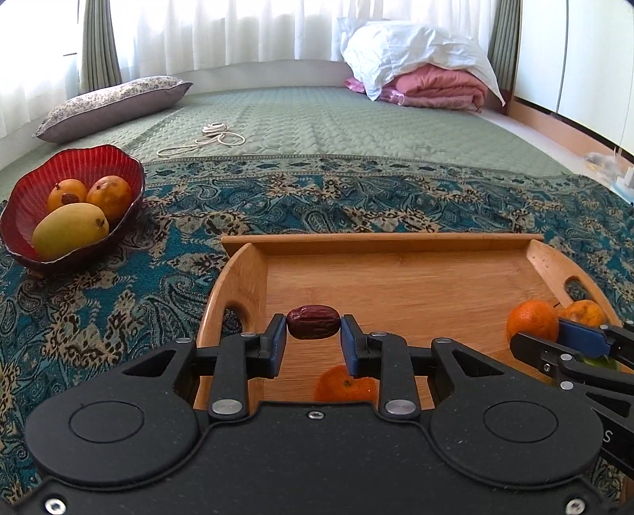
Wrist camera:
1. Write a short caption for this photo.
Gripper holding a date over a wooden tray
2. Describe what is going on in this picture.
A black gripper with blue-padded fingertips holds a small dark red fruit above a wooden tray with orange fruit in and around it. The tray sits on a blue-green paisley cloth, next to a red bowl of fruit. Behind it are a pale green quilted cover, a pillow, some folded pink bedding and white curtains.
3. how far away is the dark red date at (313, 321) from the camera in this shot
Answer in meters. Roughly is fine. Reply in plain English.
0.15 metres, roughly.
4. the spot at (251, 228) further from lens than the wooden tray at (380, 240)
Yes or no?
Yes.
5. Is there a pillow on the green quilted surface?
Yes, there is a pillow on it at the left.
